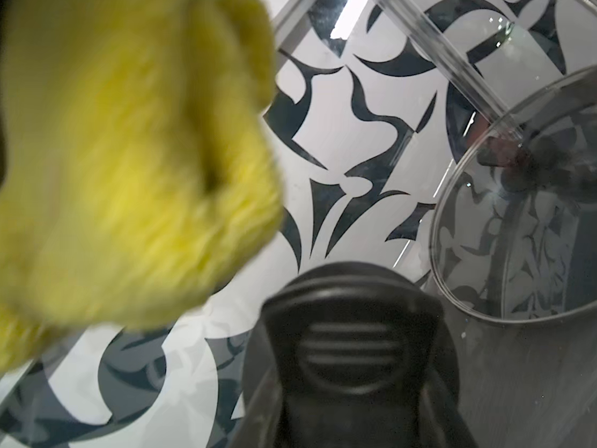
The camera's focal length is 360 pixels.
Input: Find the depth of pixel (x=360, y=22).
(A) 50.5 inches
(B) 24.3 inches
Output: B
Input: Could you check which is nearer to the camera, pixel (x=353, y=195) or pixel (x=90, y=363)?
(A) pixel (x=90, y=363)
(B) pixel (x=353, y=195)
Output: A
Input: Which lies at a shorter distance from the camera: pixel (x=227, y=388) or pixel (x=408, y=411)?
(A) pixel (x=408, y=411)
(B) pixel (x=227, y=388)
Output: A
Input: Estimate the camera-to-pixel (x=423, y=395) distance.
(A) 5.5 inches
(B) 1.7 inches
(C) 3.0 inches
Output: C
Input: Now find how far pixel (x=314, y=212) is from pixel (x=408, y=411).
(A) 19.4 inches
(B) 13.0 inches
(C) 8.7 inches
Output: A
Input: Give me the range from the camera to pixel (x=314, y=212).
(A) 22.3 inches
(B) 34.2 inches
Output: A
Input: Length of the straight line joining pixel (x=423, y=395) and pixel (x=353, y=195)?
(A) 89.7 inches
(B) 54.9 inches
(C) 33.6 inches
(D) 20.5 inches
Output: D
